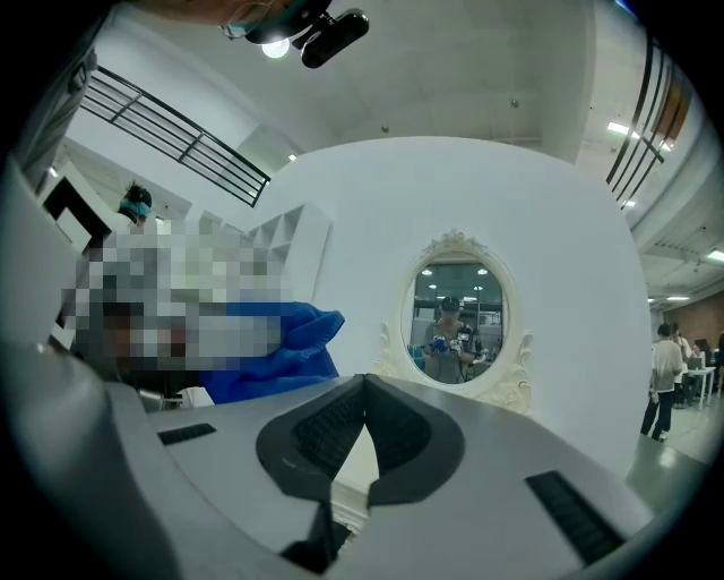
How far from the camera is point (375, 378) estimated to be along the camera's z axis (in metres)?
0.10

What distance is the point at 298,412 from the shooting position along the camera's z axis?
2.44 inches

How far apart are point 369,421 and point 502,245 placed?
2.861 feet

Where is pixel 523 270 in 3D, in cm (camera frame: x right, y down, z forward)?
(67.5, -8.9, 57.3)

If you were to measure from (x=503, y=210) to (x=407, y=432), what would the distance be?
1.01m

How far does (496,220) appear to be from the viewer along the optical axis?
67.4 centimetres

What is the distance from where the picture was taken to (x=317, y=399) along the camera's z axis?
75 mm

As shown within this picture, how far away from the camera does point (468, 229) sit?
725 millimetres

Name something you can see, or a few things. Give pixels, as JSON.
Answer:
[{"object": "cloth", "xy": [272, 356]}]

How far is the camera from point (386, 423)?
0.08 meters

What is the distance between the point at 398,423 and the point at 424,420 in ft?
0.07

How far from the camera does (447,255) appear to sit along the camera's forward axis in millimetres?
761

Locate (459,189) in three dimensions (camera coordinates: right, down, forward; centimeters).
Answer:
(53.0, -56.4, 80.0)

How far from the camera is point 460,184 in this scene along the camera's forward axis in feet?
2.65

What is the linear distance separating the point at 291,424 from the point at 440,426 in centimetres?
5.8
